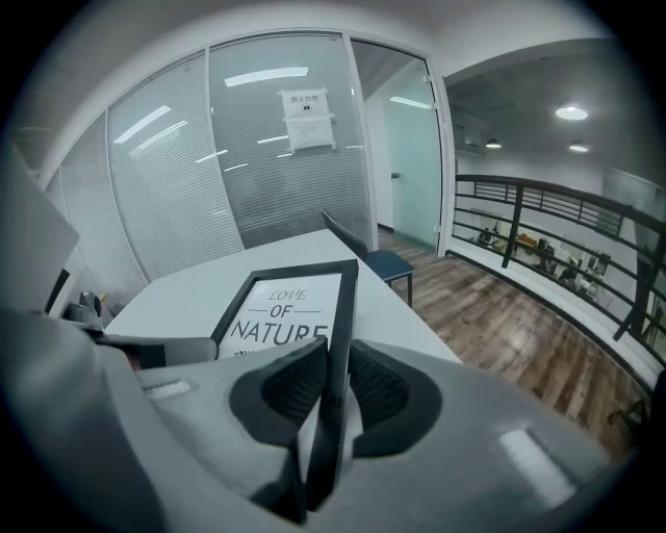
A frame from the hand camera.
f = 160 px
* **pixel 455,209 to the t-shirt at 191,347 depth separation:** not found
